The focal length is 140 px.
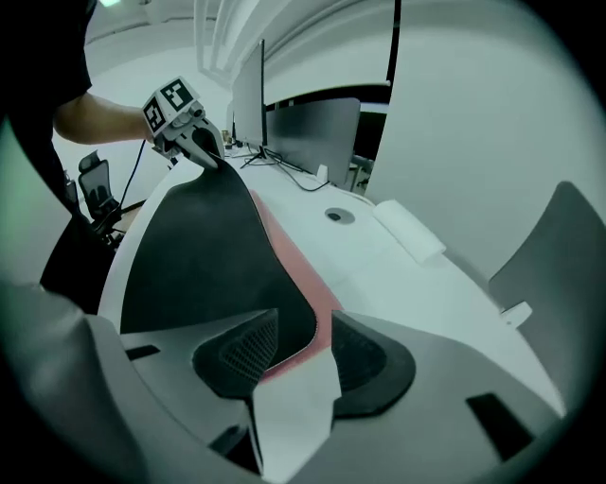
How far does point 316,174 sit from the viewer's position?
1.538 ft

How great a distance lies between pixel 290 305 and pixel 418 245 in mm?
232

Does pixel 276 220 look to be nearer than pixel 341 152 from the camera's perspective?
Yes

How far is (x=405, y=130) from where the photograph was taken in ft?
1.239

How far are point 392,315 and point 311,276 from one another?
111 mm

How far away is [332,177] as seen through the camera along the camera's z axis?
410mm

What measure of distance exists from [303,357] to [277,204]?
0.297 metres

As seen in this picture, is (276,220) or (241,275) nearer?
(241,275)

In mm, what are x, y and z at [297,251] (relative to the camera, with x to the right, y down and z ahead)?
(-11, 16, 210)

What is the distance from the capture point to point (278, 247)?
214 mm

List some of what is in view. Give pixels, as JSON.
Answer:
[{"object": "black mat", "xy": [199, 254]}]

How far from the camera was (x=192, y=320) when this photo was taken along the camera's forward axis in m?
0.109

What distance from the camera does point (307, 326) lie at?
0.432 ft

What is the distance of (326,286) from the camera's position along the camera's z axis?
169mm

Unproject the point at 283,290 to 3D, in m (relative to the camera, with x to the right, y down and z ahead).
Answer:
(-0.025, 0.058, 0.160)

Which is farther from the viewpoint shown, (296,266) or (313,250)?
(313,250)

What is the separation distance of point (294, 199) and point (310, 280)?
0.235 metres

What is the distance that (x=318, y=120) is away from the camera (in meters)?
0.362
